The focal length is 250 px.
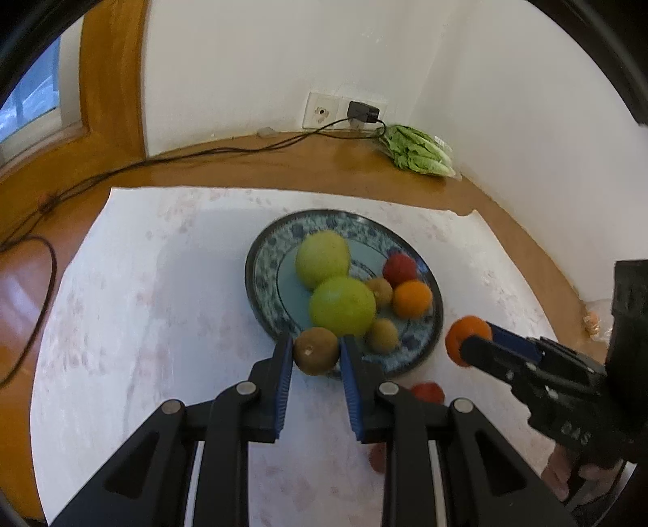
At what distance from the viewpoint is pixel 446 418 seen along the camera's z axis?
0.065m

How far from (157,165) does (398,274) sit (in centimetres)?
37.7

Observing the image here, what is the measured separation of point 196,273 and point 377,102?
630mm

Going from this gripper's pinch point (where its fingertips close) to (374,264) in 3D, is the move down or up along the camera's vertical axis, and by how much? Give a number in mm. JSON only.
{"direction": "up", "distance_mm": 47}

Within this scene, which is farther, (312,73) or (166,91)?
(312,73)

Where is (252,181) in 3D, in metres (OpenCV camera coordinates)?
(-0.082, -0.130, 0.314)

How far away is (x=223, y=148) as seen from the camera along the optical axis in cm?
35.4

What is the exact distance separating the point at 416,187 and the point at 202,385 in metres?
0.454

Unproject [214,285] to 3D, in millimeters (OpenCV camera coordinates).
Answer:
(-79, 7, 189)

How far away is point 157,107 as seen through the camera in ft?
0.865

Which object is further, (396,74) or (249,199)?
(396,74)

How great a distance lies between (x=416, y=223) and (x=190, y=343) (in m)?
0.307

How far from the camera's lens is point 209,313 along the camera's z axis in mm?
173

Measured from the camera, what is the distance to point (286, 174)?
1.119 feet

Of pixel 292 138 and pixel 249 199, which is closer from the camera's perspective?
pixel 249 199

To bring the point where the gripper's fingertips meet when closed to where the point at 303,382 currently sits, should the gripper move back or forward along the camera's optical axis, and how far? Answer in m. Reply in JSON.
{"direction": "forward", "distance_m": 0.027}

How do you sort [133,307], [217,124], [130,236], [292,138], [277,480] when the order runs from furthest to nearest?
[292,138], [217,124], [130,236], [133,307], [277,480]

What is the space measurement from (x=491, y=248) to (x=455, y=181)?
0.290 m

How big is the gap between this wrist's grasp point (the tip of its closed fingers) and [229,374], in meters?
0.064

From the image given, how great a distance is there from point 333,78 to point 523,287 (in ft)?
1.789

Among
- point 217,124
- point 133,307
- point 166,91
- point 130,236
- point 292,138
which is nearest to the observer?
point 133,307

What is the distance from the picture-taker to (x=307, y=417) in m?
0.142

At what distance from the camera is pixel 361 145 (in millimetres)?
493

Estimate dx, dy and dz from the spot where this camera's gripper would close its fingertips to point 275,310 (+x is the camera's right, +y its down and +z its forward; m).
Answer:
(-0.027, -0.010, 0.046)

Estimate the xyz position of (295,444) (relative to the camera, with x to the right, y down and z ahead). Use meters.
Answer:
(-0.011, 0.104, 0.128)

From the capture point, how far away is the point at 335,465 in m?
0.123

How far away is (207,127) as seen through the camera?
1.165ft
